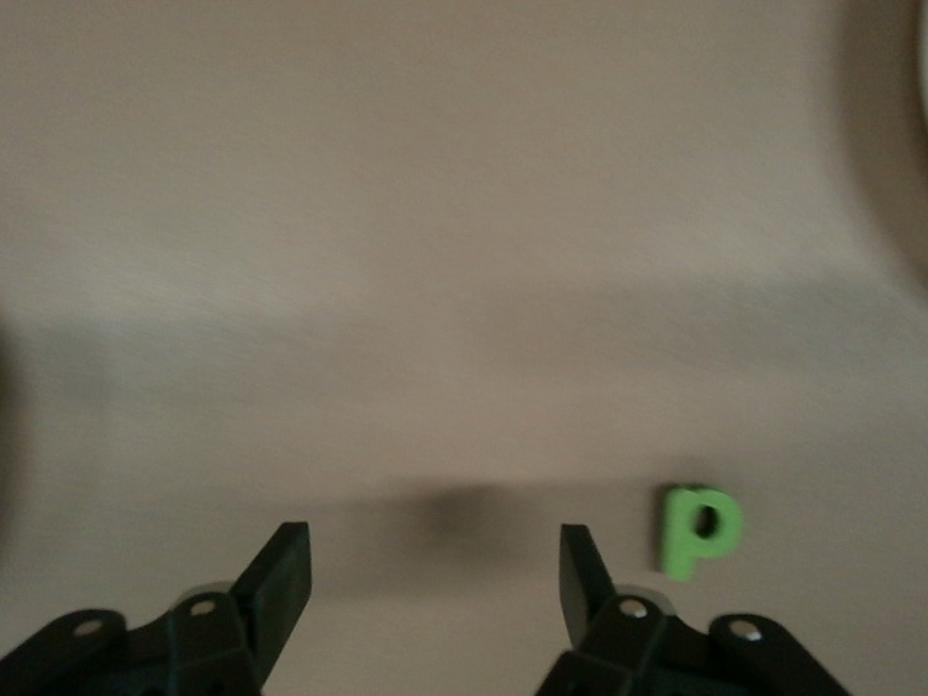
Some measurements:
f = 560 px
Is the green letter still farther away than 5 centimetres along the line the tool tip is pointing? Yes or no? No
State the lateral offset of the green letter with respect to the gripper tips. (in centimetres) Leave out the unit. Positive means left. -8.6
